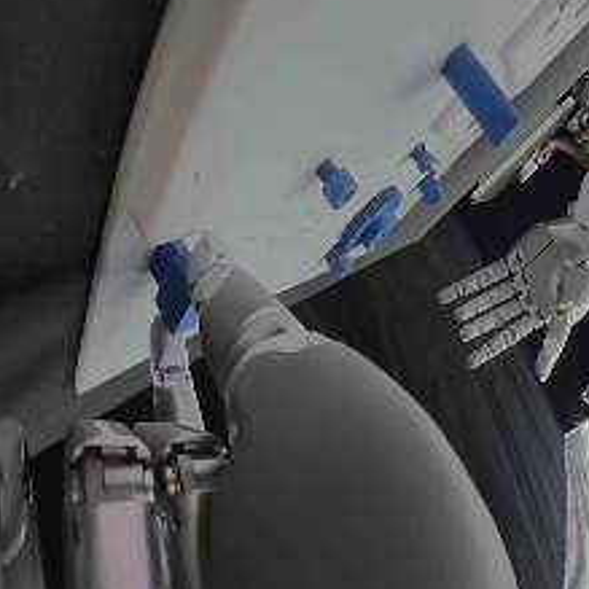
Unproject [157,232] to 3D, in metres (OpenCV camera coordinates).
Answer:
(-0.040, -0.016, 0.105)

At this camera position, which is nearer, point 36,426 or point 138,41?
point 138,41

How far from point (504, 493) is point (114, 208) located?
63.32 inches

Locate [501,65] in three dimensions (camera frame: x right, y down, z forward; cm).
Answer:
(14.8, -13.5, 22.8)

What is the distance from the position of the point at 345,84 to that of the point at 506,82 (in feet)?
0.768

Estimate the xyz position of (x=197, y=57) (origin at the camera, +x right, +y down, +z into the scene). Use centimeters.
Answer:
(-2.0, -4.4, 7.6)

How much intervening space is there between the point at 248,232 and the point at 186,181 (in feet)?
0.201

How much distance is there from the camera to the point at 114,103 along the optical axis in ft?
0.274

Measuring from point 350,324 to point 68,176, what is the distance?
1018 mm

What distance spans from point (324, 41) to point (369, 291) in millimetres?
1139

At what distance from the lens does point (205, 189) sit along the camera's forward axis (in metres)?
0.107

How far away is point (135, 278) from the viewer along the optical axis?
0.138 m

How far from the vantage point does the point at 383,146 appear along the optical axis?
19.1 centimetres

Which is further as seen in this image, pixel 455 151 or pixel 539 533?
pixel 539 533

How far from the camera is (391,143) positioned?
200 millimetres

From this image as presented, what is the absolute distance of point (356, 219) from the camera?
292 millimetres

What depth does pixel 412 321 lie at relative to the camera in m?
1.272

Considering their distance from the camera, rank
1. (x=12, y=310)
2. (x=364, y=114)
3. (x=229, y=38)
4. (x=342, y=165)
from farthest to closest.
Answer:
(x=342, y=165) > (x=364, y=114) > (x=12, y=310) > (x=229, y=38)

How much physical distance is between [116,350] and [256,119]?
13.0 centimetres

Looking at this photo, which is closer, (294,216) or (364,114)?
(364,114)

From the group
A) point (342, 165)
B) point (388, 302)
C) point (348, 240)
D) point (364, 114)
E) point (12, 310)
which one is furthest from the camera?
point (388, 302)

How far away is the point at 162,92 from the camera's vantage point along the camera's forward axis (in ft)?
0.271

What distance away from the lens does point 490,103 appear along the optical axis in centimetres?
13.8
